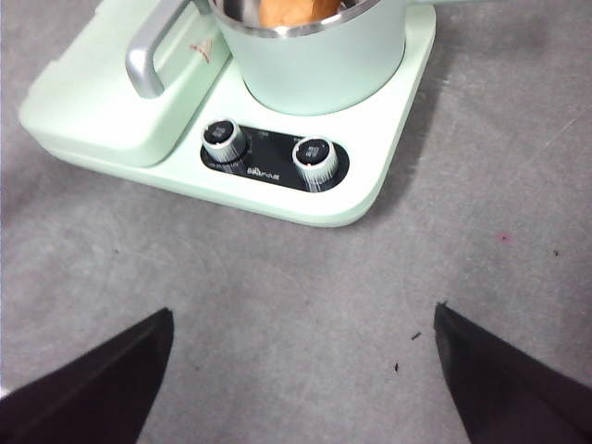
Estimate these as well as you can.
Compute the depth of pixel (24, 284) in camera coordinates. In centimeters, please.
It's 40.6 cm away.

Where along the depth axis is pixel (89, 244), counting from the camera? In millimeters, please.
Pixel (89, 244) sits about 413 mm away.

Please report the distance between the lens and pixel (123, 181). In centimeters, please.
44.4 cm, roughly.

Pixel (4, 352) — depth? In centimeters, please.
Pixel (4, 352) sits about 37.4 cm away.

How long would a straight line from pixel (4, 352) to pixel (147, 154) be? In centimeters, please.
approx 22.2 cm

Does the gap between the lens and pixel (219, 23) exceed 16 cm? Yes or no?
Yes.

